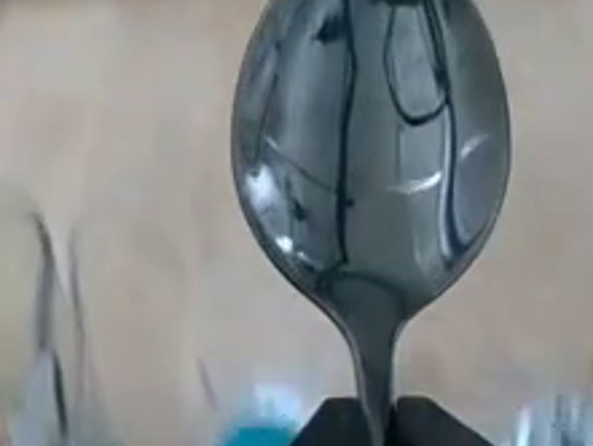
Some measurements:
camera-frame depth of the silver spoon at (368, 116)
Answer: 111 millimetres
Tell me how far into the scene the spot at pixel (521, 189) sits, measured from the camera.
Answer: 377 millimetres
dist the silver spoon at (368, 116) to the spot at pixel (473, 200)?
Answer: 17 millimetres
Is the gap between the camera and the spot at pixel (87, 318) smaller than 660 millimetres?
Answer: yep
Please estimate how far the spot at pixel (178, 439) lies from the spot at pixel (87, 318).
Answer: 71 millimetres
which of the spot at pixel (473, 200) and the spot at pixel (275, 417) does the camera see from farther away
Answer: the spot at pixel (275, 417)
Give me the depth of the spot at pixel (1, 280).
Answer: 371 millimetres
